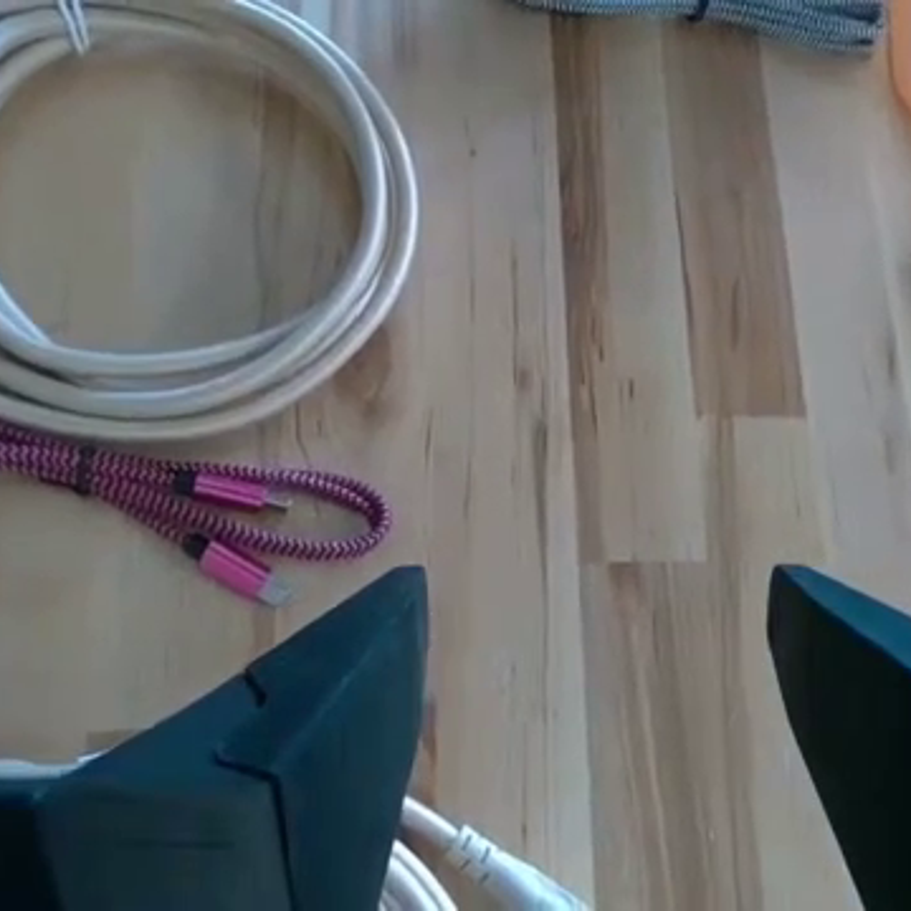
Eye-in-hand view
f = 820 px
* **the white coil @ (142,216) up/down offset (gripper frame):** up: 3.8 centimetres
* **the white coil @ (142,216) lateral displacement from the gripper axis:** left: 13.0 centimetres
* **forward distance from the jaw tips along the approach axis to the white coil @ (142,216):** 15.9 centimetres
